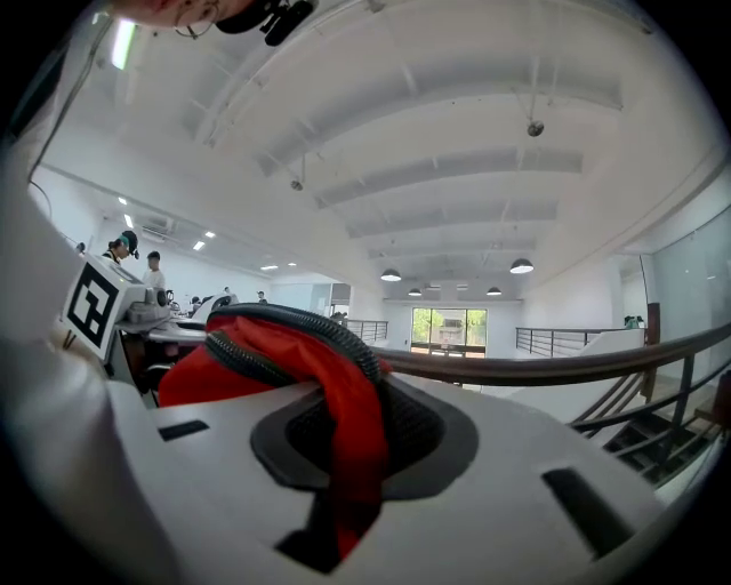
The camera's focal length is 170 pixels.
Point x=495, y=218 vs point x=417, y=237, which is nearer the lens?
point x=495, y=218
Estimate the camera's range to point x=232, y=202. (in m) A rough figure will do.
2.3
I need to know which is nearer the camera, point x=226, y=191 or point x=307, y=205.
point x=226, y=191
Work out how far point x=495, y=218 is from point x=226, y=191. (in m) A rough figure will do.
5.5
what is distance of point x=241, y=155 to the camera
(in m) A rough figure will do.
2.2
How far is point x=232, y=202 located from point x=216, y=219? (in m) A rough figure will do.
0.4
